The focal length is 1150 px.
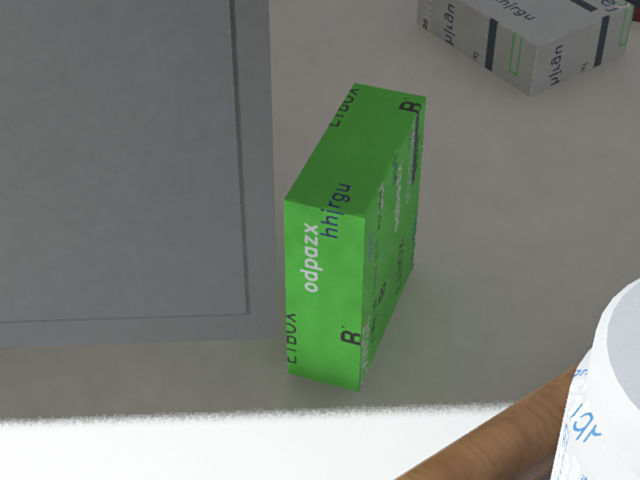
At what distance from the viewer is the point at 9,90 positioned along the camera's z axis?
0.274m

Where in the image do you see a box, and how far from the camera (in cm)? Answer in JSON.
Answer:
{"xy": [352, 234], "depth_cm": 37.2}

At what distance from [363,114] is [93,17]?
16.1 cm

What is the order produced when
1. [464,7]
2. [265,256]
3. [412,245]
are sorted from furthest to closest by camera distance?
[464,7] > [412,245] > [265,256]

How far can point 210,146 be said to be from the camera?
0.943 ft

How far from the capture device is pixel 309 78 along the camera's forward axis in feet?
1.906

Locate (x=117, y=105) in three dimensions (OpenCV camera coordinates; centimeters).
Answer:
(-4.9, -3.3, 27.8)

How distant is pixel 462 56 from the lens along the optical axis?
59.7 centimetres

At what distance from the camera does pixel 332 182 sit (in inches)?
14.92

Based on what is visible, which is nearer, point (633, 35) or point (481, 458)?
point (481, 458)

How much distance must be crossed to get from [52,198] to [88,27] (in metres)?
0.052

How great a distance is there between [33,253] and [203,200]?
49 millimetres

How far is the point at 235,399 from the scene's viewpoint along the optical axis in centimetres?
41.8

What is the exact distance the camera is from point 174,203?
299 mm

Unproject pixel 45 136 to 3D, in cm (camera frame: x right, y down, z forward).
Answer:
(-6.8, -2.5, 28.3)

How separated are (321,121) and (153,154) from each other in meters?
0.270

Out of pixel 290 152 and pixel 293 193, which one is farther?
pixel 290 152

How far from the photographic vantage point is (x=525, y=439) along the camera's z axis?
373mm
